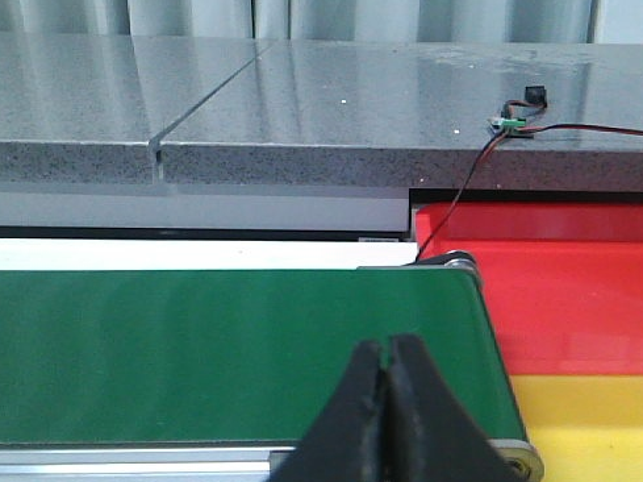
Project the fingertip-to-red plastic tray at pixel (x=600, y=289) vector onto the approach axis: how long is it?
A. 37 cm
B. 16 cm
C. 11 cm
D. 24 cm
A. 37 cm
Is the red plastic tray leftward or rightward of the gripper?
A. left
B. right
B. right
